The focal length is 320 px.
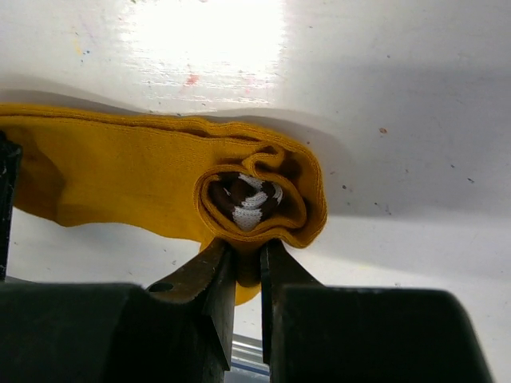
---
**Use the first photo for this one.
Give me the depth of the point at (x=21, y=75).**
137 mm.

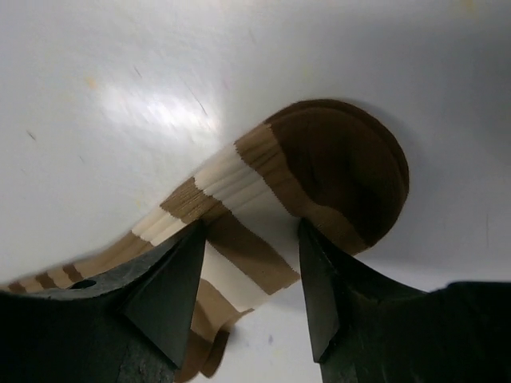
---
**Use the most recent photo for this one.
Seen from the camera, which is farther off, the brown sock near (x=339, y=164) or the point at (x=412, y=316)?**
The brown sock near (x=339, y=164).

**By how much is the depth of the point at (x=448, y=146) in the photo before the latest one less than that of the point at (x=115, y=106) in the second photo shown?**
22 mm.

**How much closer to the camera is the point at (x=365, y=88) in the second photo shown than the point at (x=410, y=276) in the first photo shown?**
51 mm.

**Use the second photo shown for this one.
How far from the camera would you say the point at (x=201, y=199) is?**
141 mm.

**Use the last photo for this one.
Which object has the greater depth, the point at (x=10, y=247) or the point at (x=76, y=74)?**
The point at (x=10, y=247).

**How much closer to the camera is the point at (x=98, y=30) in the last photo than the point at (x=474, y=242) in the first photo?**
21 mm.

